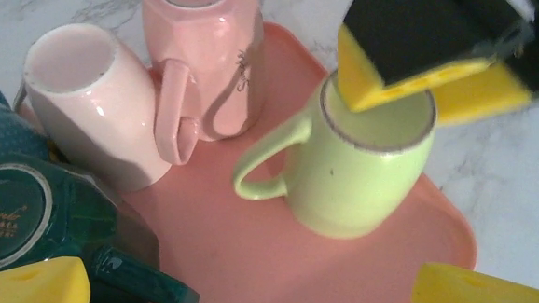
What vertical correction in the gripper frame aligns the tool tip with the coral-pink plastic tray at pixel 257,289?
Down 5 inches.
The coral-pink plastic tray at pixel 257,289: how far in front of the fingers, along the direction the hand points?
4 inches.
